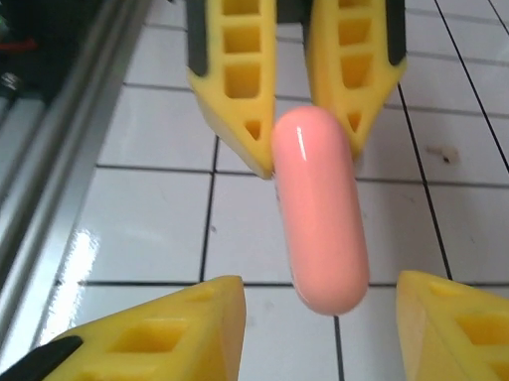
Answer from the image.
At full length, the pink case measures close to 0.057 meters.
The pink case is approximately 0.020 meters in width.
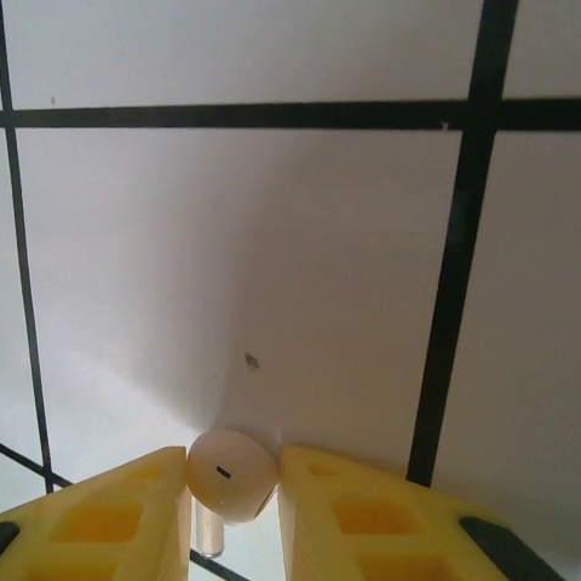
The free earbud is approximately 0.018 meters in width.
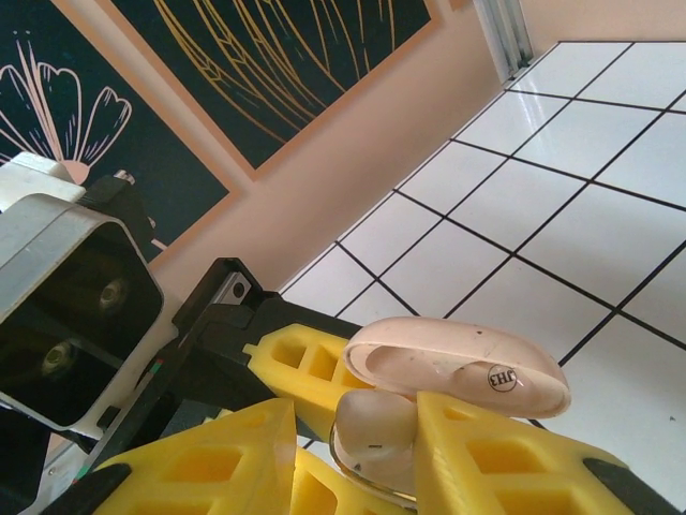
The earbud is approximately 0.017 meters in width.
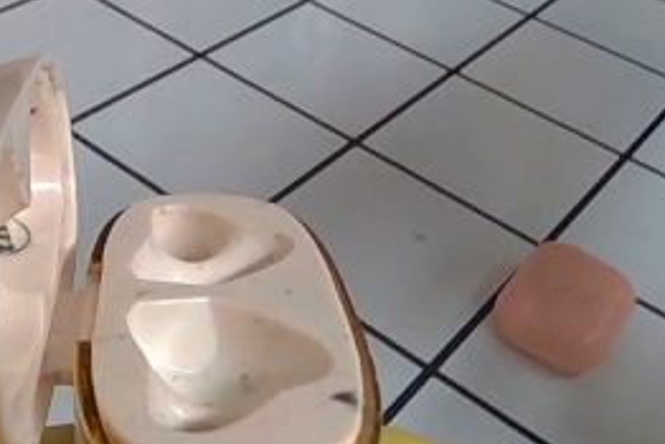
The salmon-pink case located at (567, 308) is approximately 0.045 meters in width.
